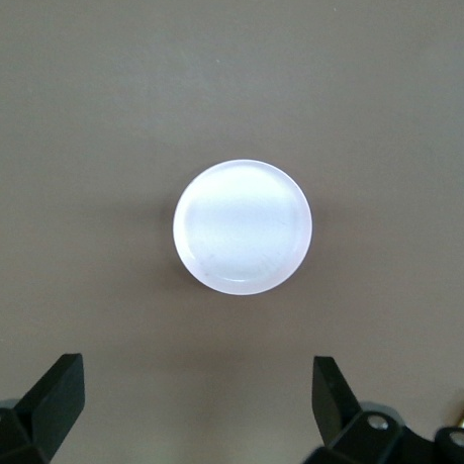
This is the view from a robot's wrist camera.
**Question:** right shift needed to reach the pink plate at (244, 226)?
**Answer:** Yes.

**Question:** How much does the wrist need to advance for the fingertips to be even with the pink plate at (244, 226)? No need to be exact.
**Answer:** Around 0.38 metres.

